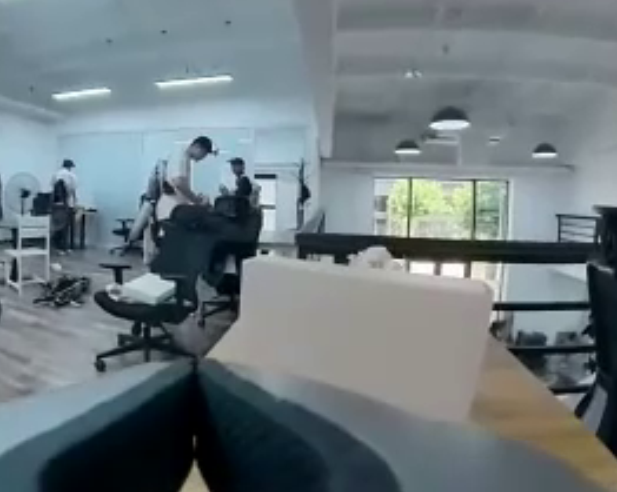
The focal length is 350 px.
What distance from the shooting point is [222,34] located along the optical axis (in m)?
4.640

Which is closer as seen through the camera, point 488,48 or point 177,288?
point 177,288

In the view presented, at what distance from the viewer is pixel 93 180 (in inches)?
191.29

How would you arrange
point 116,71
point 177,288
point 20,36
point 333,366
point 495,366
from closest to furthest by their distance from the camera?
1. point 333,366
2. point 495,366
3. point 177,288
4. point 20,36
5. point 116,71

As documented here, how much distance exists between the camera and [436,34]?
15.143 ft

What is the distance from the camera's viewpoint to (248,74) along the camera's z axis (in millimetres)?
5271

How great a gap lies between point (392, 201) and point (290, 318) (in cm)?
693.7

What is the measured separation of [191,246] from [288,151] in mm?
3435

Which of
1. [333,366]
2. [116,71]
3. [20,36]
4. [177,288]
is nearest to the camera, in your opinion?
[333,366]

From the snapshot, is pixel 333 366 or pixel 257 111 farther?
pixel 257 111

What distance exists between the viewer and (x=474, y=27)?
427.9 centimetres

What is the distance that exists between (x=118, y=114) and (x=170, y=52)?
1381 mm

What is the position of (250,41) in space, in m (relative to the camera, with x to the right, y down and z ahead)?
(-0.764, -3.201, 4.965)

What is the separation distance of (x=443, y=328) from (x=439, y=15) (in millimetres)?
5040

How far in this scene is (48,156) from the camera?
5.011 m

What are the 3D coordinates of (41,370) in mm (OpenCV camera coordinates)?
(-1579, 851, 1758)

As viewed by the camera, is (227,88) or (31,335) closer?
(31,335)

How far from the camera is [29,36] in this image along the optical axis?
12.018 feet

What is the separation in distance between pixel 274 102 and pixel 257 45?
97.5 cm

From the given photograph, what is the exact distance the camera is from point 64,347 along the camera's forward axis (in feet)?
6.966

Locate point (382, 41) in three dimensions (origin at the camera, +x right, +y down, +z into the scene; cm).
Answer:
(124.8, -297.1, 491.1)

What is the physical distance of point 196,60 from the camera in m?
5.207

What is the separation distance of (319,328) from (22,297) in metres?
3.722
